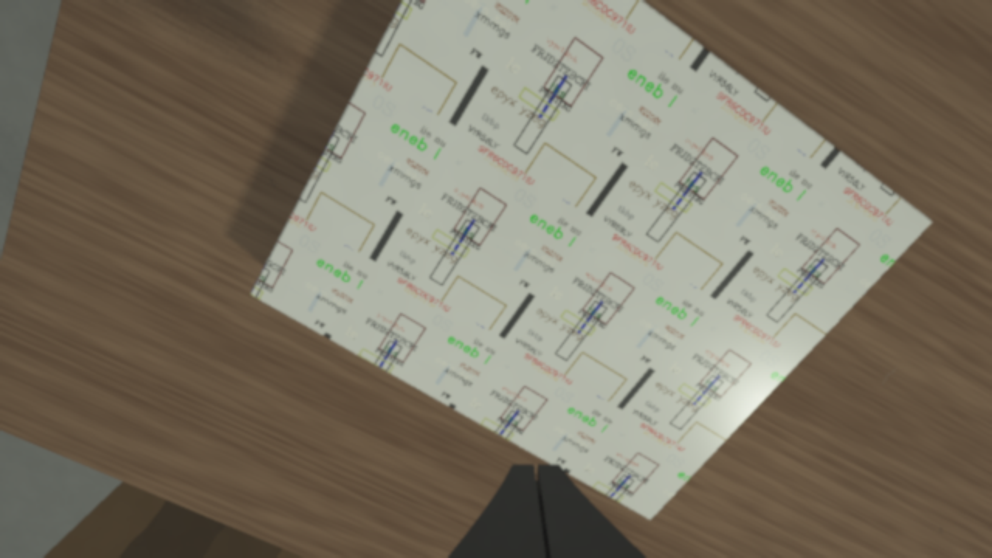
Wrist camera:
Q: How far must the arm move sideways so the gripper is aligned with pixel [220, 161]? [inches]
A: 5.0 in to the left
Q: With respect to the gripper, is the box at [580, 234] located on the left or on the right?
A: Right
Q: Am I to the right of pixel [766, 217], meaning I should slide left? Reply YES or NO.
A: NO
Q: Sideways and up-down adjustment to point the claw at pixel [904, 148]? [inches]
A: 6.4 in to the right and 2.5 in up
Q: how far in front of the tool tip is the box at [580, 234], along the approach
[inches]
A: 4.1 in
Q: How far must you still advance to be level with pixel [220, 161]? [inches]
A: 5.2 in
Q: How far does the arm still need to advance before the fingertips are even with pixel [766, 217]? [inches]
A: 4.0 in
